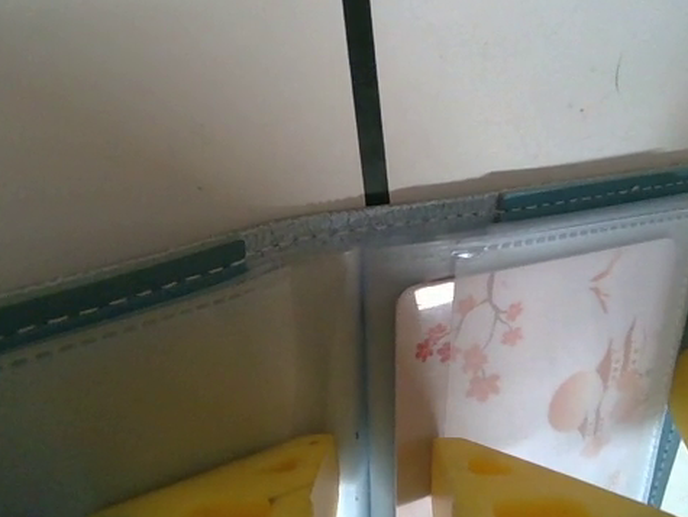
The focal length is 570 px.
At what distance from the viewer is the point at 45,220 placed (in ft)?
0.226

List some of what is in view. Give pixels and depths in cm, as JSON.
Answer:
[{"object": "pale credit card", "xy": [549, 355], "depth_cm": 10.4}]

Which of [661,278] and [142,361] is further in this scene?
[661,278]

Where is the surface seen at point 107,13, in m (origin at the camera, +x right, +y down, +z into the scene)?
(-0.026, -0.027, 0.064)

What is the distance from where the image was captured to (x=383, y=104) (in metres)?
0.081

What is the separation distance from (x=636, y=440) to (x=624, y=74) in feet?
0.262

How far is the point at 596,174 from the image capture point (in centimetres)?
10.1

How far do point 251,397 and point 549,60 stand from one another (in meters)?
0.070

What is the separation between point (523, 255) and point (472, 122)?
24mm

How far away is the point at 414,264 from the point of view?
0.088 m

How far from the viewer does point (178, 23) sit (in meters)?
0.067

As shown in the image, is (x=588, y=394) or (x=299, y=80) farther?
(x=588, y=394)

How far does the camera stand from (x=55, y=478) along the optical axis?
0.078 meters

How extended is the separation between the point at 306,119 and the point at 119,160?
2.4cm

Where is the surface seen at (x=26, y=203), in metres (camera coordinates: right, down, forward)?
(-0.037, -0.006, 0.067)

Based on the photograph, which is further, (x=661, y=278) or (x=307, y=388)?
(x=661, y=278)

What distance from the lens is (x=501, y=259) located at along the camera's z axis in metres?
0.093

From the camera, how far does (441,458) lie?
0.271 ft
